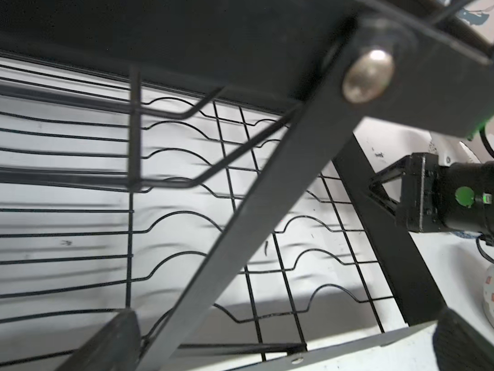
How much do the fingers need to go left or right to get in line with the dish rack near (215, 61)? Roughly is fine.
left: 1 cm
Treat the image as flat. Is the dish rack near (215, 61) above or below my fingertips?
above
